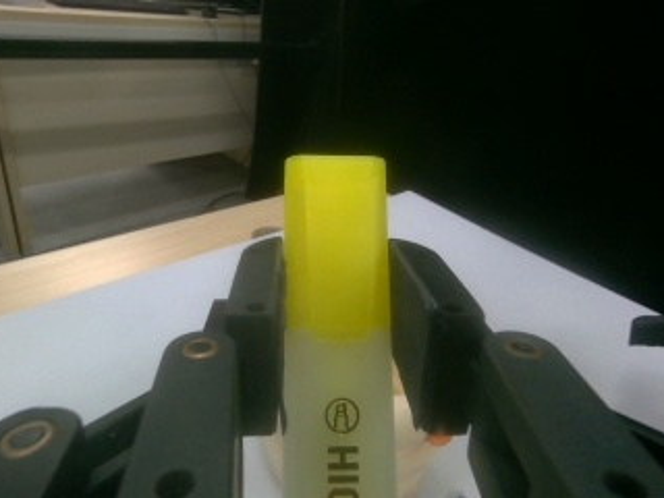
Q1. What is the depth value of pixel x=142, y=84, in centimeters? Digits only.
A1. 145.8

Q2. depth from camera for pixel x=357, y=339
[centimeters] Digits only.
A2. 9.1

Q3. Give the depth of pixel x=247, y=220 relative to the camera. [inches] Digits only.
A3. 22.4

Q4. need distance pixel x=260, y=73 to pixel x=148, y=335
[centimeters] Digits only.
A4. 136.0

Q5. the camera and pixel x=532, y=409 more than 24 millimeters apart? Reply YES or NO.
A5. YES

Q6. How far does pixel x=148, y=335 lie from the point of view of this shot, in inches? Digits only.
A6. 13.5

